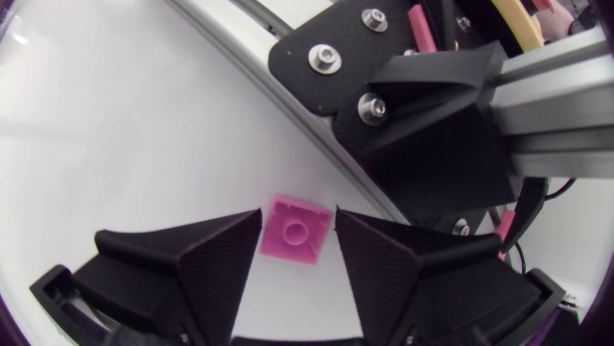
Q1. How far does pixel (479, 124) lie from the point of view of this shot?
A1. In camera coordinates, pixel (479, 124) has a depth of 4.2 cm.

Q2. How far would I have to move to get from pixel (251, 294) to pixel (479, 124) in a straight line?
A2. The estimated distance from pixel (479, 124) to pixel (251, 294) is 15.3 cm.

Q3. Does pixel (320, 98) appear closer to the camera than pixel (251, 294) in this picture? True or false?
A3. true

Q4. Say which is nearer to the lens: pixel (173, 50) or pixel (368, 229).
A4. Between pixel (173, 50) and pixel (368, 229), the one that comes first in depth is pixel (368, 229).

